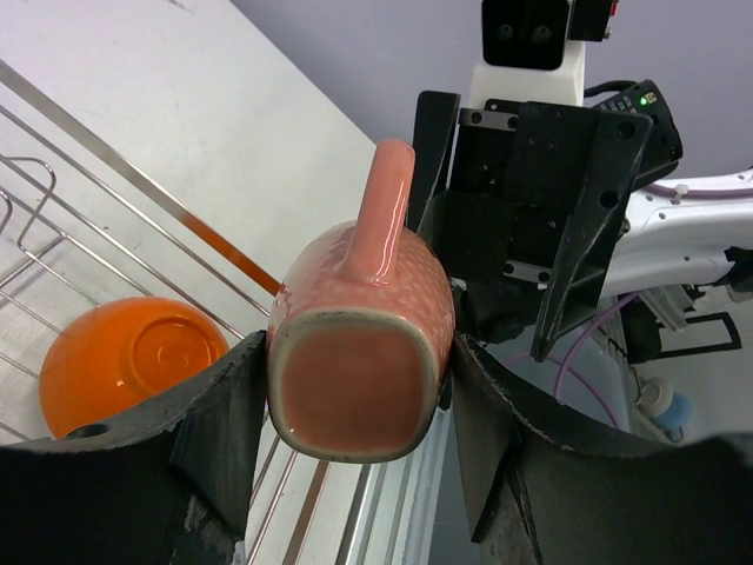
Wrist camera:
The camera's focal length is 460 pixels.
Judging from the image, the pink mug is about 97 mm long.
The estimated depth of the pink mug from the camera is 114 mm.
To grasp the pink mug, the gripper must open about 53 mm.
